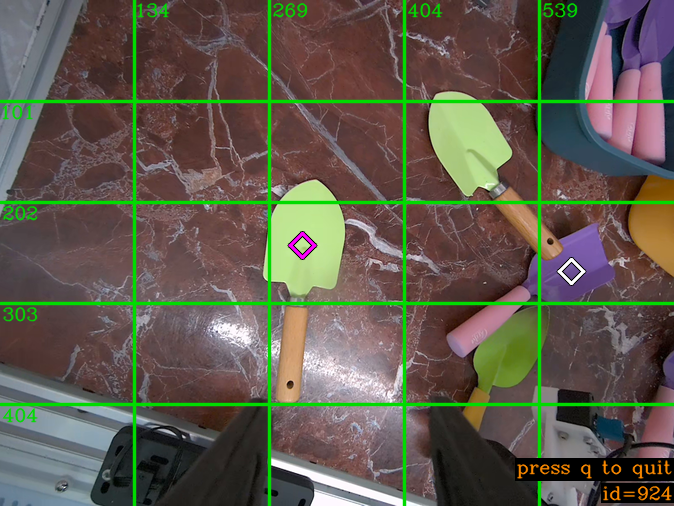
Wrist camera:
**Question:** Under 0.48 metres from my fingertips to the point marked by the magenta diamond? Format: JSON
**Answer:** {"answer": true}

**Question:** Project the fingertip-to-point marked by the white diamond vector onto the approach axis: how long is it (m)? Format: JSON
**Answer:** {"answer_m": 0.214}

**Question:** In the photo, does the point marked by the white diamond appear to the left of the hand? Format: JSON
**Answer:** {"answer": false}

